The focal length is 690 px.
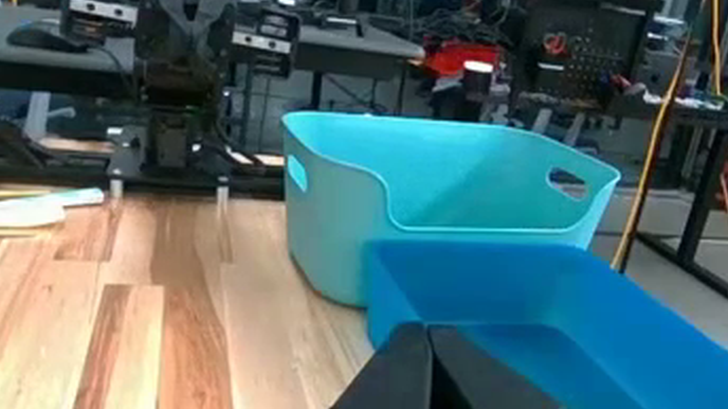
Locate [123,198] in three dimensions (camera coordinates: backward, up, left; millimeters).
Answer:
(-698, 6, 244)

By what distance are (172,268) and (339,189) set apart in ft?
0.548

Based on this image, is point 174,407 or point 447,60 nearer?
point 174,407

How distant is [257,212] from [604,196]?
13.43 inches

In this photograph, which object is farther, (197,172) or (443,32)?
(443,32)

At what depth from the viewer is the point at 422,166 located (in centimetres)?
69.7

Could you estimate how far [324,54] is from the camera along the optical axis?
1136 millimetres

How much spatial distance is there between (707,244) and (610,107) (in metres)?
1.634

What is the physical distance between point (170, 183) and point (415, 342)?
660 millimetres

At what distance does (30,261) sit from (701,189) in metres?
3.264

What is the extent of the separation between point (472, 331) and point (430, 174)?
0.709ft

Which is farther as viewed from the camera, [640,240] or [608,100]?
[640,240]

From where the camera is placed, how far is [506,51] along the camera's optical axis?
2669 mm

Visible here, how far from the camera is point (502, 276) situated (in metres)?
0.531

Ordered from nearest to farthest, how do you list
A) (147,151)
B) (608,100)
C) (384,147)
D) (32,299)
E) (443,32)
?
(32,299)
(384,147)
(147,151)
(608,100)
(443,32)

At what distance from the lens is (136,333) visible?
1.507 feet

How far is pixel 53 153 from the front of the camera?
0.721 m

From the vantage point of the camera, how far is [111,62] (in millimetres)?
1067

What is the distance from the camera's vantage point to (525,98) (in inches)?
96.11

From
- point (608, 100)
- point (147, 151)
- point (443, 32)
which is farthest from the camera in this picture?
point (443, 32)

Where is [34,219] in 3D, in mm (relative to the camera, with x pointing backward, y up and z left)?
(-608, -13, 293)

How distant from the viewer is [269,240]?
2.125 ft

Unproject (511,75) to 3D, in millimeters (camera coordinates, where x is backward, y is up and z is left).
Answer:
(-2504, 468, -535)
